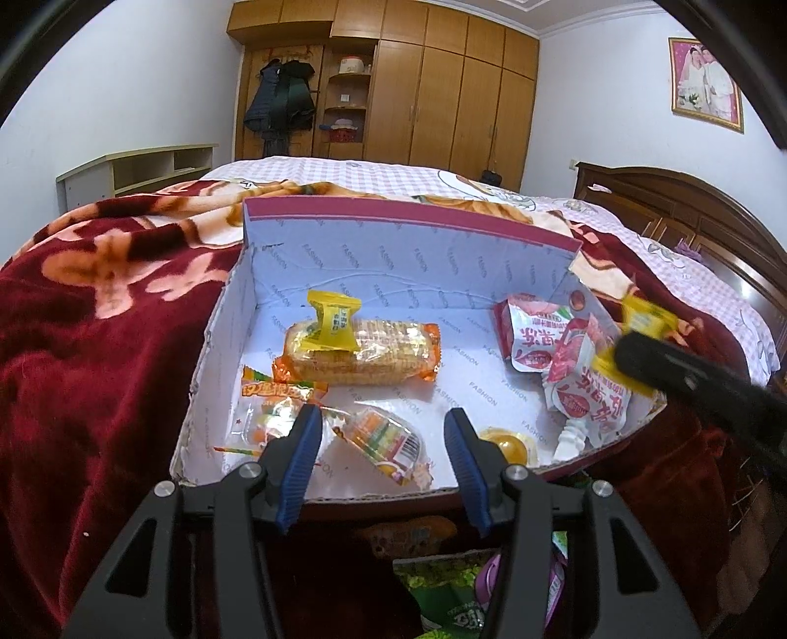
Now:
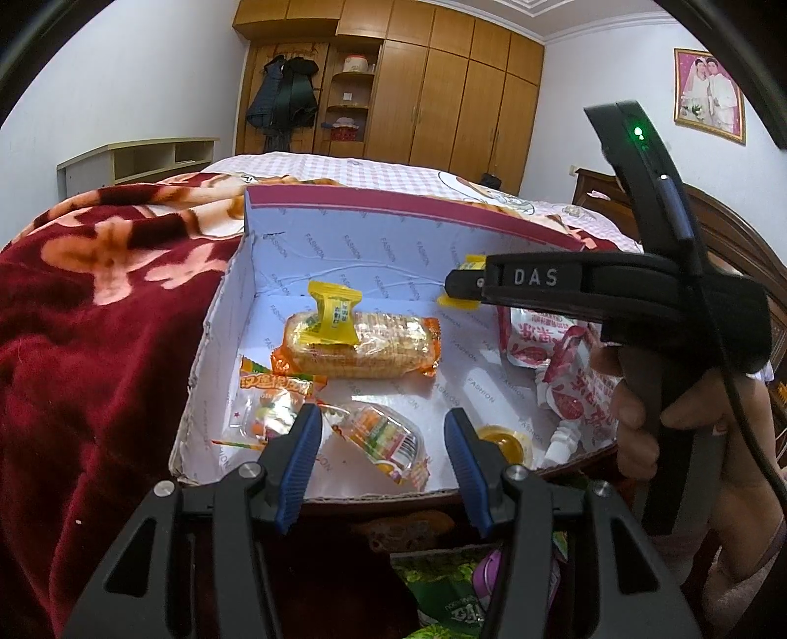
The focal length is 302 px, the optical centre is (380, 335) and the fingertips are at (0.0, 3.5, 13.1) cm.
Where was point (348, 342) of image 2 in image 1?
[348, 349]
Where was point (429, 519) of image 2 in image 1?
[432, 525]
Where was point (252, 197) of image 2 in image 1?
[250, 209]
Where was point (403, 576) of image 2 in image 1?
[405, 582]
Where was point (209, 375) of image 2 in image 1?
[210, 383]
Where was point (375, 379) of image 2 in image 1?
[376, 386]
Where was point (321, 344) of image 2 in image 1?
[321, 351]
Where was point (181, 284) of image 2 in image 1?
[181, 296]
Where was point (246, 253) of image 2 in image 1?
[246, 265]
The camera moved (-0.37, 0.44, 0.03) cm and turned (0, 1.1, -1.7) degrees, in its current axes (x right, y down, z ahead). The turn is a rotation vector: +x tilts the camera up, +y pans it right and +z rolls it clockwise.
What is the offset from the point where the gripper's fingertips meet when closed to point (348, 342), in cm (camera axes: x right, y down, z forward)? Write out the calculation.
Match in image 1: (348, 349)
Lens distortion: small
Corrected for the turn = (348, 349) rotated by (0, -1.1, 1.7) degrees = (342, 348)
Disparity in x = 342 − 348 = -6 px, too small to triangulate
Estimated depth ≈ 16.8 cm
Right of the camera = (x − centre x) × depth / focal length = (348 − 380) × 16.8 / 302 = -1.8 cm
Down from the camera = (y − centre y) × depth / focal length = (342 − 335) × 16.8 / 302 = 0.4 cm
From the fingertips = (right, down, depth) − fingertips = (-1.8, 0.4, 16.8) − (0.0, 3.5, 13.1) = (-1.8, -3.1, 3.7) cm
Is that point where the fingertips would close? no
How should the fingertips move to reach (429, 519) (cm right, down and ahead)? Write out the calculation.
Match in image 1: (432, 525)
Lens distortion: too large to triangulate
Estimated depth ≈ 11.3 cm
Right of the camera ≈ 2.1 cm
Down from the camera ≈ 8.0 cm
From the fingertips = (right, down, depth) − fingertips = (2.1, 8.0, 11.3) − (0.0, 3.5, 13.1) = (2.1, 4.5, -1.8) cm
Is that point where the fingertips would close? no
